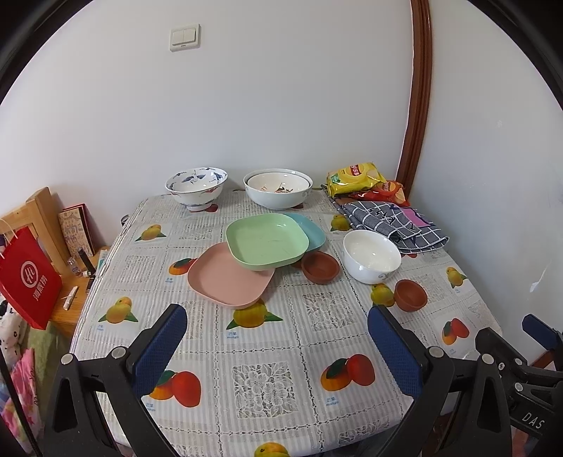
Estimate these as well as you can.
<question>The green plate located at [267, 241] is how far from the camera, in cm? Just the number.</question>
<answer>42.6</answer>
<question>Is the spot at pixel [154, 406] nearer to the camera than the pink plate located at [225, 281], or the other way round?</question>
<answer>spot at pixel [154, 406]</answer>
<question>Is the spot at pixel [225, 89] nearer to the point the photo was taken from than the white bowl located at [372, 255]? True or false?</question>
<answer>false</answer>
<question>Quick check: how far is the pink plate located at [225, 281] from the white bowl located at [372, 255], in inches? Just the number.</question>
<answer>11.7</answer>
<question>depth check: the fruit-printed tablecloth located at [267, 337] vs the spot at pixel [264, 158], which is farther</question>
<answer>spot at pixel [264, 158]</answer>
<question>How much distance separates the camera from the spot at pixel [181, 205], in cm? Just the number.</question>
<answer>59.7</answer>
